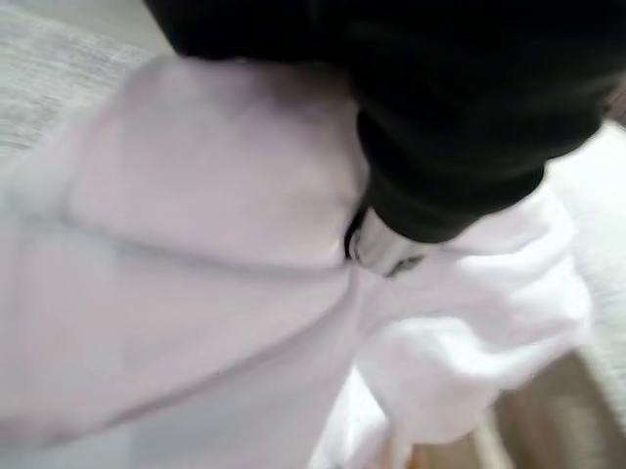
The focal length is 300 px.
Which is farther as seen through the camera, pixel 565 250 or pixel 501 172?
pixel 565 250

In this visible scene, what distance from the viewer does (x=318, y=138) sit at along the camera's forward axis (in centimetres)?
7.9

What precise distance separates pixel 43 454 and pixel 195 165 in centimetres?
12.8

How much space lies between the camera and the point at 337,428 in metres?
0.131

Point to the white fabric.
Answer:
(197, 294)

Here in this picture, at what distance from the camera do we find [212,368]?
111mm

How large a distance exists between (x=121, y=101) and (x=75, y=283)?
0.061 meters

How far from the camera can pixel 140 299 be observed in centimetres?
9.5

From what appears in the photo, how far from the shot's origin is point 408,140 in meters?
0.062

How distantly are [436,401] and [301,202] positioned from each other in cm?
8.8

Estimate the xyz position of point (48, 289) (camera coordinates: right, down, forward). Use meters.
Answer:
(-0.088, 0.012, 0.099)

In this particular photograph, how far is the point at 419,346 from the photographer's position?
10.9 cm

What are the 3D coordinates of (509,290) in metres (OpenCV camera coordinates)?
(0.062, 0.013, 0.101)

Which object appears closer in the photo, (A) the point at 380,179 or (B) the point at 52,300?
(A) the point at 380,179

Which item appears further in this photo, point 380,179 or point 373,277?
point 373,277

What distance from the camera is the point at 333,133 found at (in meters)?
0.079

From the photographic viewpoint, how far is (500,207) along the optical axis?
7.2 cm

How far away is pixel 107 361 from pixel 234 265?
2.39 inches
